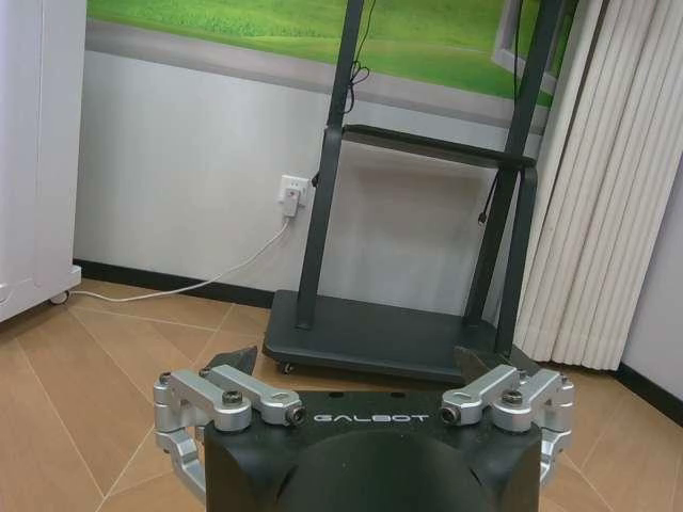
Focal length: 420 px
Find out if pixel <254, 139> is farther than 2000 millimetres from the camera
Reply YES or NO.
NO
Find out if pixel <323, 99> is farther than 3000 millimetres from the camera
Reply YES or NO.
NO
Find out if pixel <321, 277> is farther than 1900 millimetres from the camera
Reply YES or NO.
NO
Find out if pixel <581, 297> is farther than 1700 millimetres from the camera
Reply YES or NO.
NO
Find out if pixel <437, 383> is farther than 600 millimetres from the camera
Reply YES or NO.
YES
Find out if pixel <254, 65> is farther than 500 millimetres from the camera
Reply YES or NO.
YES
